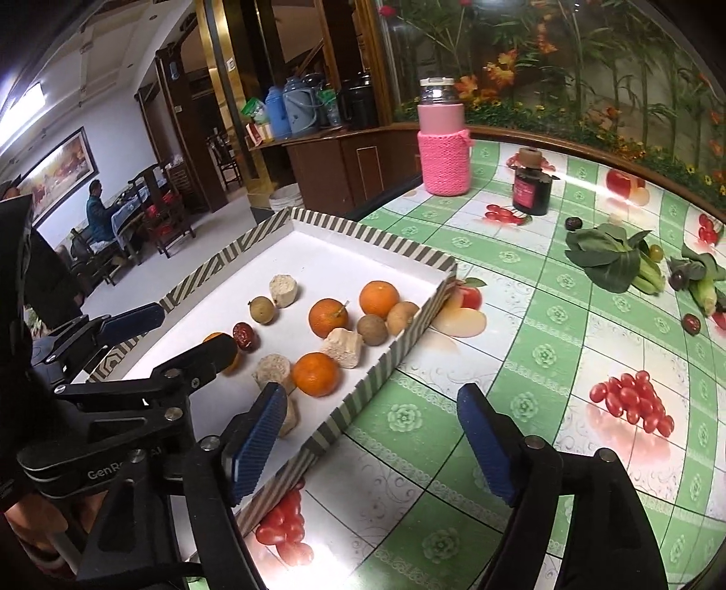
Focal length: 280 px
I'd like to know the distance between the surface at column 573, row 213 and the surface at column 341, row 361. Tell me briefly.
Roughly 39.6 centimeters.
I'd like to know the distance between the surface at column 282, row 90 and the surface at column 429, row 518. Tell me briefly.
Roughly 179.5 centimeters.
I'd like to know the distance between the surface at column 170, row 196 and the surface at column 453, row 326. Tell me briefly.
Roughly 325.3 centimeters.
